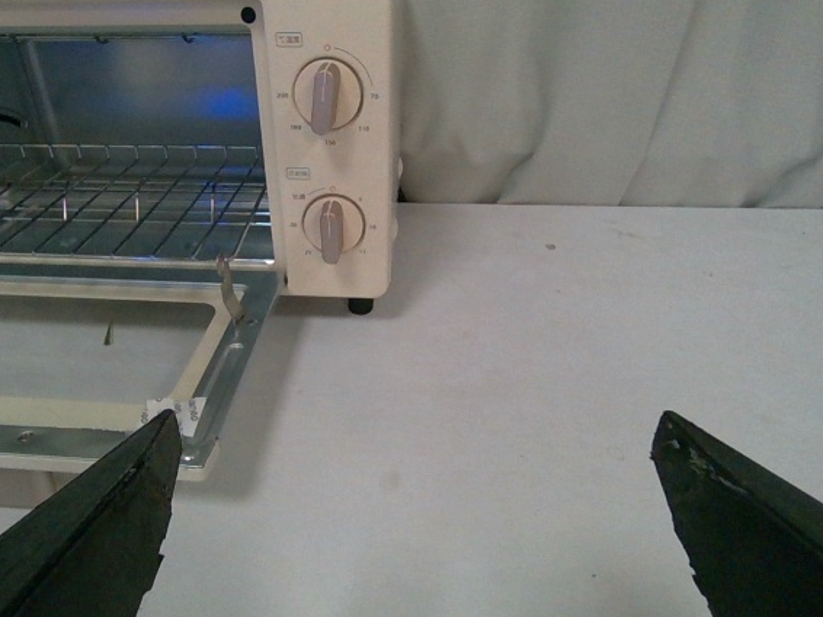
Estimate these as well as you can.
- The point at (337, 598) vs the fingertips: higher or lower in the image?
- lower
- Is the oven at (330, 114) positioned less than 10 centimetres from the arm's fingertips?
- nope
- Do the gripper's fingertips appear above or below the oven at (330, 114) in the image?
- below
